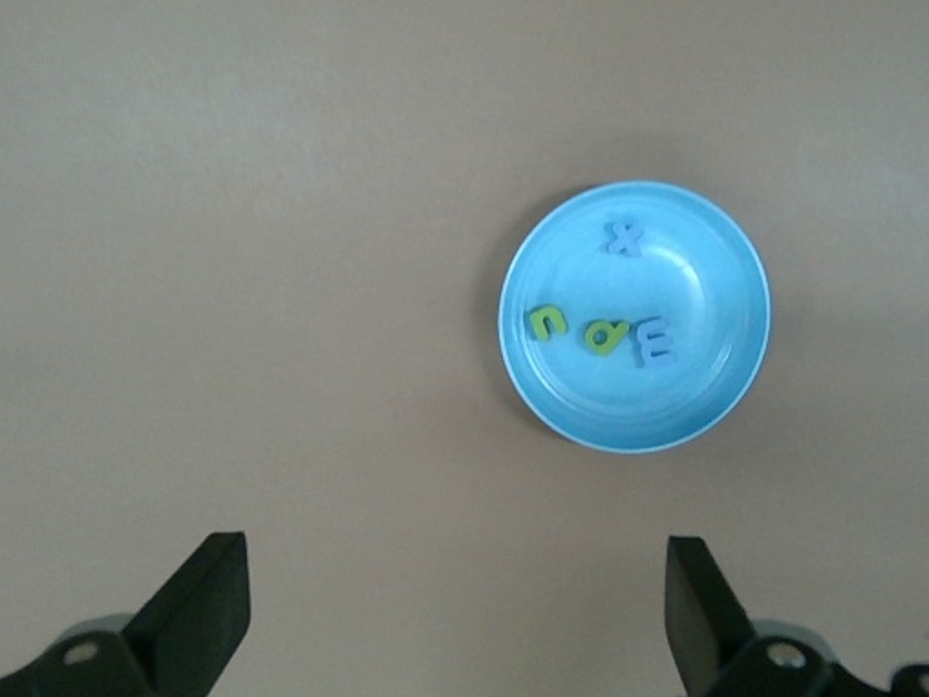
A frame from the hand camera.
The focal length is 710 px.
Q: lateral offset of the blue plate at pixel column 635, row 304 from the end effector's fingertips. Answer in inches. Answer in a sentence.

With respect to the gripper tips, the lateral displacement of the blue plate at pixel column 635, row 304 is 4.4in right.

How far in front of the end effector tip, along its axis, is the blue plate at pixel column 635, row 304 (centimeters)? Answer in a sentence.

Counting only the direction the gripper points, the blue plate at pixel column 635, row 304 is ahead of the jaw tips by 37.6cm.

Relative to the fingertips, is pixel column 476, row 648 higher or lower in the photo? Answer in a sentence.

Pixel column 476, row 648 is lower in the photo.

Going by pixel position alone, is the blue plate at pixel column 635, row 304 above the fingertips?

Yes.

